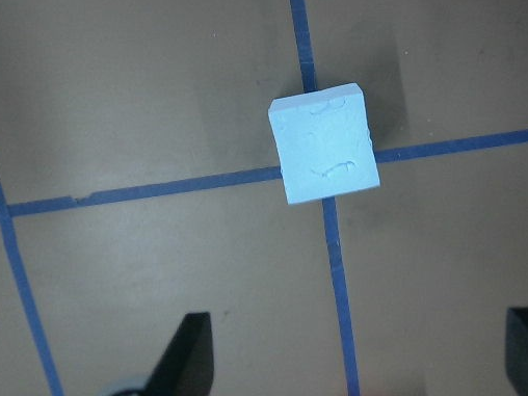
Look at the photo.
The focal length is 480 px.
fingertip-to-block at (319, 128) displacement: 0.013 m left, 0.054 m up and 0.140 m forward.
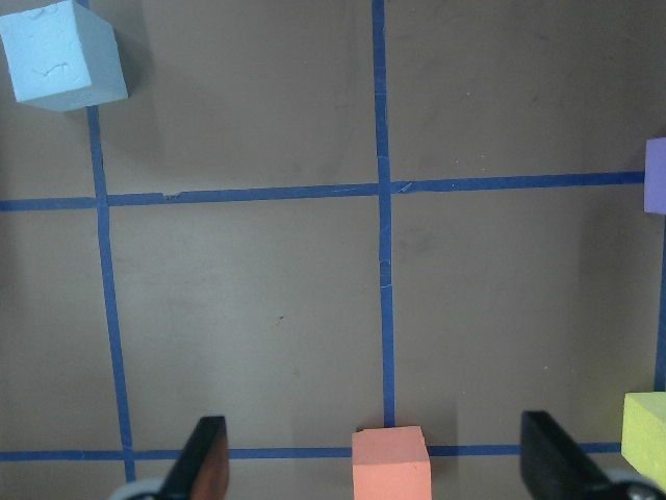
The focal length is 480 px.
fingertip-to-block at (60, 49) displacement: 0.210 m left, 0.180 m up and 0.207 m forward.
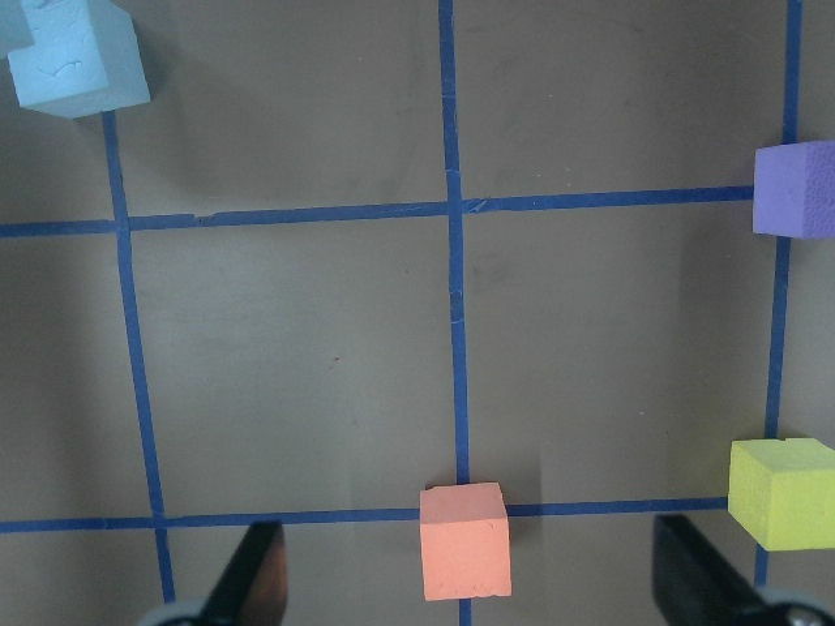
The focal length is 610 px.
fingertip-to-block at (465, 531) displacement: 0.018 m right, 0.121 m down and 0.247 m forward.
